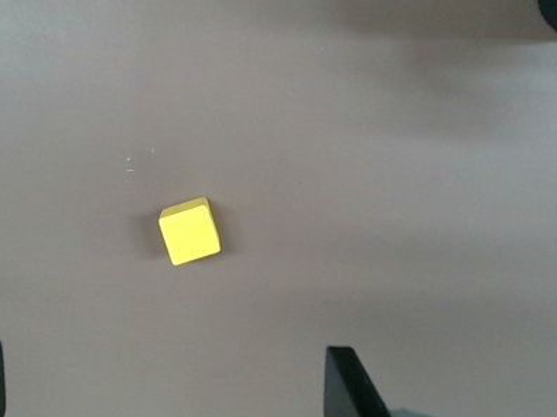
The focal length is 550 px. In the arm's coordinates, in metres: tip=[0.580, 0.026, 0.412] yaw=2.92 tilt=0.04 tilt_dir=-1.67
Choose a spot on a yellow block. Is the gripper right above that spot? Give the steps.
Yellow block: pixel (188, 222)
Where the gripper would land: (193, 187)
Gap right in the image ~ -0.005 m
Gap up in the image ~ -0.029 m
Image right, in the arm's axes = (cos(yaw), sin(yaw)) = (cos(2.92), sin(2.92)) = (-0.976, 0.220)
Image up, in the arm's axes = (-sin(yaw), cos(yaw)) = (-0.220, -0.976)
Move = gap right * image right + gap up * image up = -0.005 * (-0.976, 0.220) + (-0.029) * (-0.220, -0.976) = (0.011, 0.027) m
Goal = tip + move = (0.580, 0.026) + (0.011, 0.027) = (0.591, 0.053) m
Distance to move = sqrt(0.011**2 + 0.027**2) = 0.029 m
Lined up (within 0.02 m)? 0.029 >= 0.02, so no
